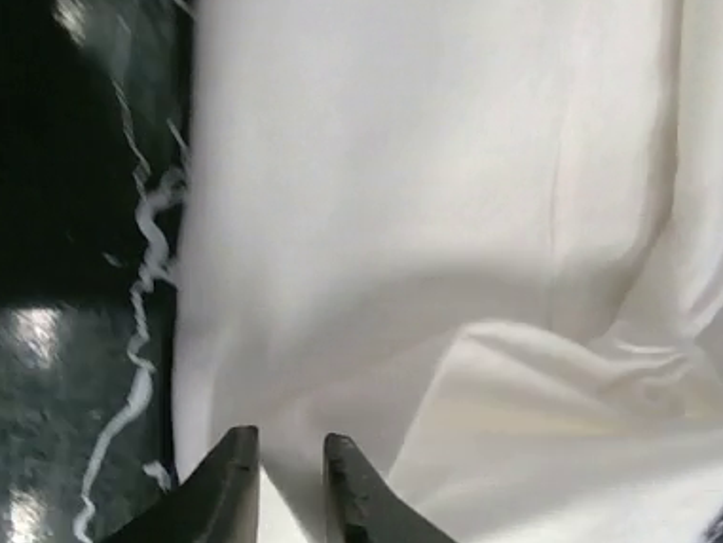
The point at (585, 483) vs the white cloth located at (450, 168): is the first one nearer the camera? True or false?
false
Say how far the white cloth located at (450, 168) is from the point at (574, 194). A rough figure will do.
The distance is about 4 cm.
Is it the case that the point at (714, 139) lies farther from the camera than the point at (207, 297)? True or false?
true
From where the camera is, is the point at (574, 194) the more distant one compared to the point at (171, 63)? True or false?
true
i need the depth for the point at (467, 169)
A rough figure will do.
Somewhere near 18 cm.
What is the distance between the camera and the point at (8, 164)? A rough figure will do.
Around 13 cm.
need distance the point at (585, 483) to the point at (714, 139)
A rough figure will do.
Roughly 11 cm.
I'm wondering how far the point at (207, 297) is from the point at (8, 164). A rough figure will do.
Estimated: 5 cm.
